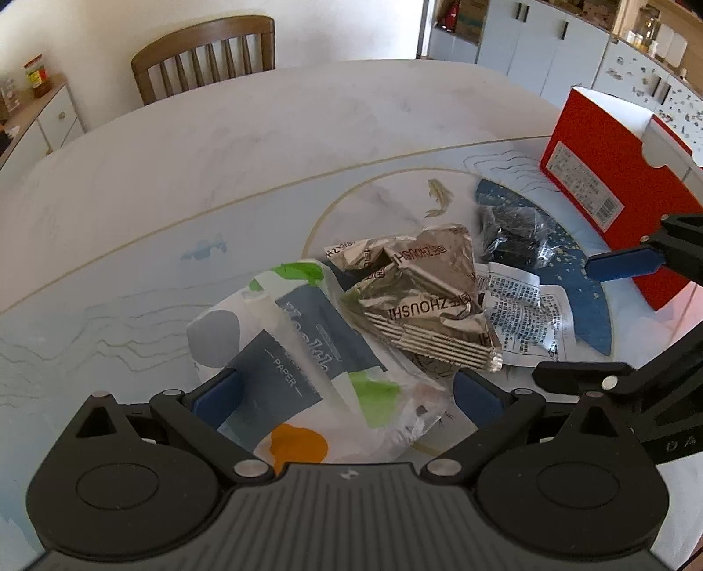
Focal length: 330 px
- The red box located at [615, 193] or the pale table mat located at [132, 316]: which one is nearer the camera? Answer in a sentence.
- Looking at the red box located at [615, 193] and the pale table mat located at [132, 316], what sits nearer the lens is the pale table mat.
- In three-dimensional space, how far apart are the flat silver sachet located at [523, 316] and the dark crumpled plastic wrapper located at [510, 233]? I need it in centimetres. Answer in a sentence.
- The flat silver sachet located at [523, 316] and the dark crumpled plastic wrapper located at [510, 233] sit about 6.2 cm from each other.
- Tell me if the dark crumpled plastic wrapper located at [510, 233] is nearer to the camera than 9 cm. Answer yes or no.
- no
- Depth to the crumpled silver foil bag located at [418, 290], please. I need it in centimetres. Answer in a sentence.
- From the lens, the crumpled silver foil bag located at [418, 290] is about 15.5 cm away.
